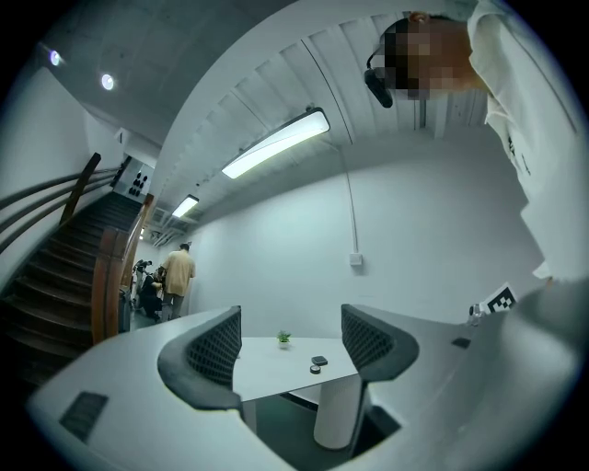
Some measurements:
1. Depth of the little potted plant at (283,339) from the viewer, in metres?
approx. 0.72 meters
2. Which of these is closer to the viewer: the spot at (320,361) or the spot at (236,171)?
the spot at (320,361)
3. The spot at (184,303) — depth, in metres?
approx. 2.50 meters
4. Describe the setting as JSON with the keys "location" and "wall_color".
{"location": "indoor room beside a staircase", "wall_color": "white"}
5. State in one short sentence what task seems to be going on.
A gripper with open jaws seems to be about to handle the small items on a table, though the exact task isn't clear.
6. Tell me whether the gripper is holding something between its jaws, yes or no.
No, the jaws are empty.
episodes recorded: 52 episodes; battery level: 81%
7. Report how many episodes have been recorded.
52 episodes
